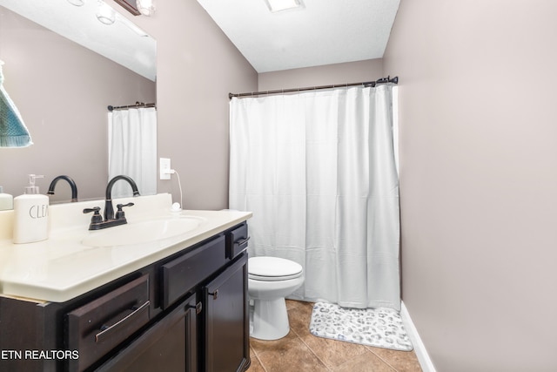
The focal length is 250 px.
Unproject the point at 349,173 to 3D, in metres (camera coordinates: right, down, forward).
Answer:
(0.58, -0.10, 2.02)

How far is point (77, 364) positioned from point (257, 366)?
3.92ft

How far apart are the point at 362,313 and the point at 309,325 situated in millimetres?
465

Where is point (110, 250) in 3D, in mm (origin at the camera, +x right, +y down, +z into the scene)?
(-453, 174, 663)

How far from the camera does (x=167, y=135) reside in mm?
1512

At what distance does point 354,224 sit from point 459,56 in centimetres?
137

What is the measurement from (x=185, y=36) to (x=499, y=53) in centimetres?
173

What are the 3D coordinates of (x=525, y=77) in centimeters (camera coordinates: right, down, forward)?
(59, -26, 59)

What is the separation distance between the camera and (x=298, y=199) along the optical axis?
213 centimetres

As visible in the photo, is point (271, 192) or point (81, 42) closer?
point (81, 42)

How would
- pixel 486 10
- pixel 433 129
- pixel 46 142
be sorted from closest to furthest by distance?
1. pixel 486 10
2. pixel 46 142
3. pixel 433 129

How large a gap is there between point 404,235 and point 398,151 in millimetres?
645

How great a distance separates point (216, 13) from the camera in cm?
192

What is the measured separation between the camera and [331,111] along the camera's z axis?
206 centimetres

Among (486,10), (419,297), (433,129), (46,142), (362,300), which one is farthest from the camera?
(362,300)

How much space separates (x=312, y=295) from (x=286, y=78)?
7.61 feet

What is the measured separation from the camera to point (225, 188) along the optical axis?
2.27 metres

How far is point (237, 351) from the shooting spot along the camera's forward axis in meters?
1.17

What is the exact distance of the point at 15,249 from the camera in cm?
69

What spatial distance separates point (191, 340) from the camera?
0.83m

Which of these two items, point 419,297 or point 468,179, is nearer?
point 468,179

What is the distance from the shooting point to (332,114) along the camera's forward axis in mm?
2055
